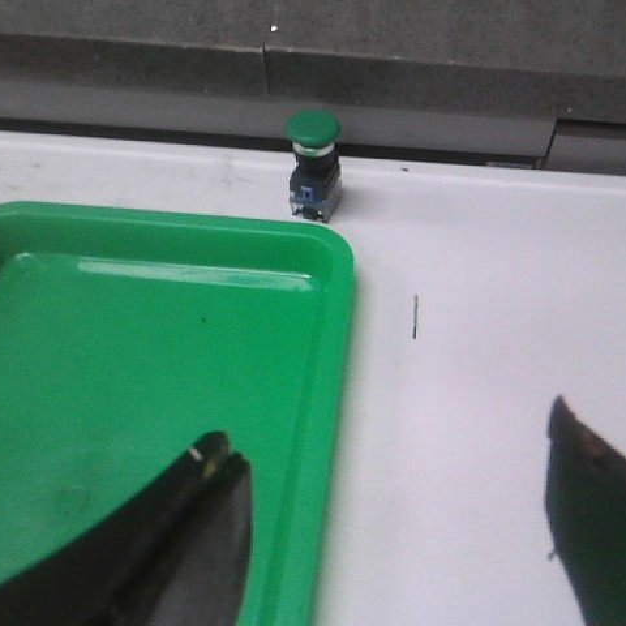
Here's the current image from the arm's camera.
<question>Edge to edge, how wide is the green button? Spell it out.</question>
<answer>Thirty-seven millimetres.</answer>
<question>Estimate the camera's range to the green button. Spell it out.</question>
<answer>Four hundred thirty-eight millimetres.</answer>
